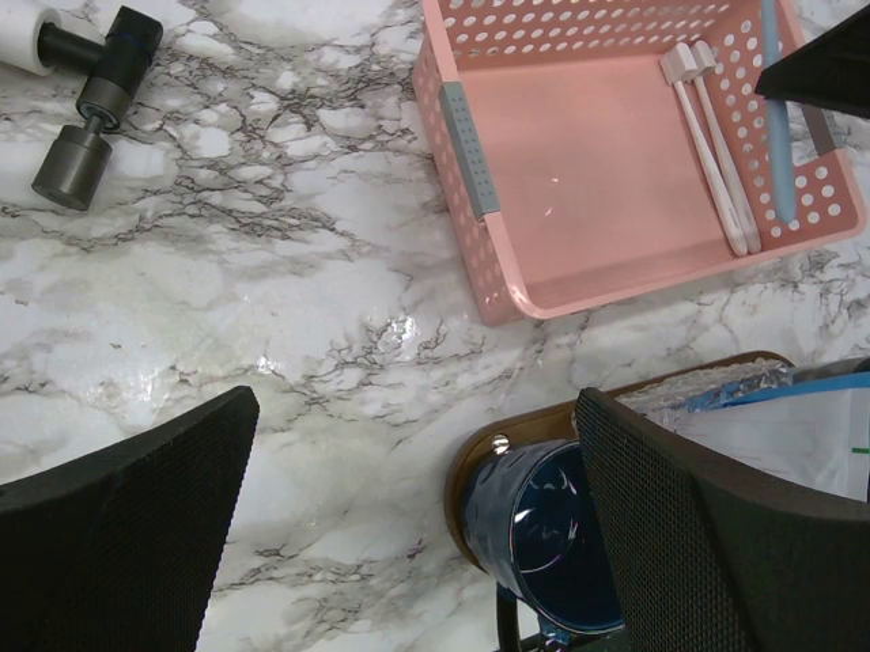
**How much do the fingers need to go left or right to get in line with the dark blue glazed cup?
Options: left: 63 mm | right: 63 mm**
right: 63 mm

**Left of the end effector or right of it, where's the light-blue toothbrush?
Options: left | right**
right

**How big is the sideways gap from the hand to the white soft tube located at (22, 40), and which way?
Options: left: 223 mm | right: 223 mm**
left: 223 mm

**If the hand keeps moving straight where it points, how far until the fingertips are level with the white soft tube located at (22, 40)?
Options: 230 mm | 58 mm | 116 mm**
230 mm

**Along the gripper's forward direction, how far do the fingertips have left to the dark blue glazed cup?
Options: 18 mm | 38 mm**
38 mm

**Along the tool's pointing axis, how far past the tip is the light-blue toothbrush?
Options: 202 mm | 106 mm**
202 mm

